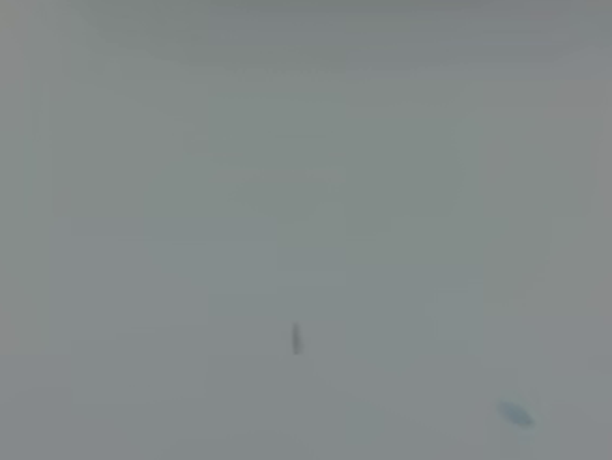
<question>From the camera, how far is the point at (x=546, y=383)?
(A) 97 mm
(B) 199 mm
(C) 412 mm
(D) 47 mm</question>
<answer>C</answer>
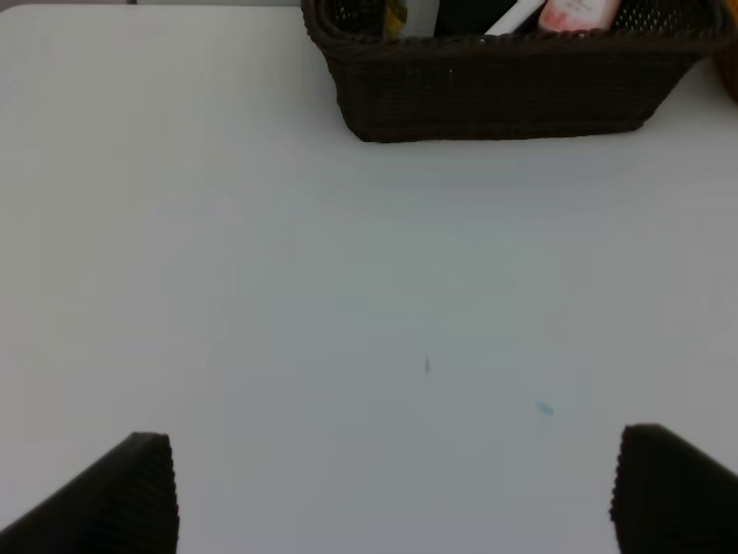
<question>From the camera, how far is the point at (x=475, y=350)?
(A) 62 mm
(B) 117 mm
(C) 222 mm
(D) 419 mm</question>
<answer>D</answer>
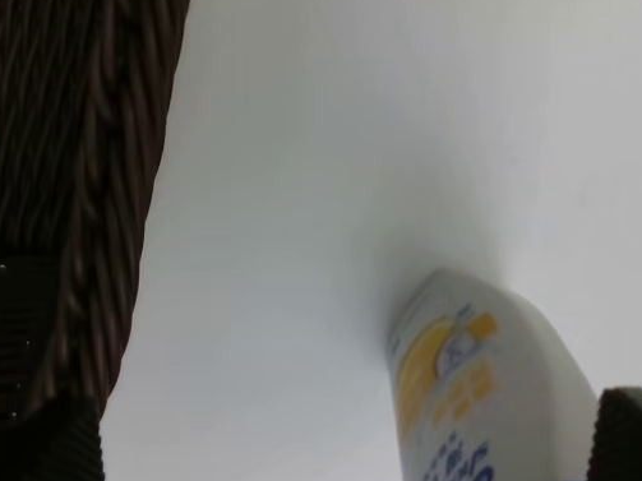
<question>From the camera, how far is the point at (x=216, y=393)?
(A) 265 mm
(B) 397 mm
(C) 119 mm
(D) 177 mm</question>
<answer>A</answer>
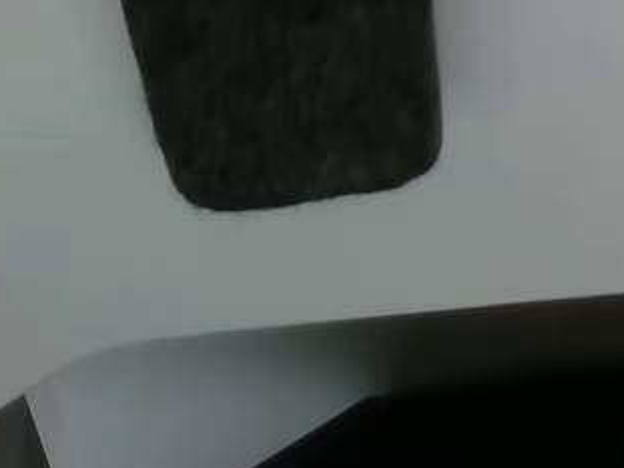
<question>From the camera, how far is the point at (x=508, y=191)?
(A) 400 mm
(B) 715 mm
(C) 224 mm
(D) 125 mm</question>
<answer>C</answer>
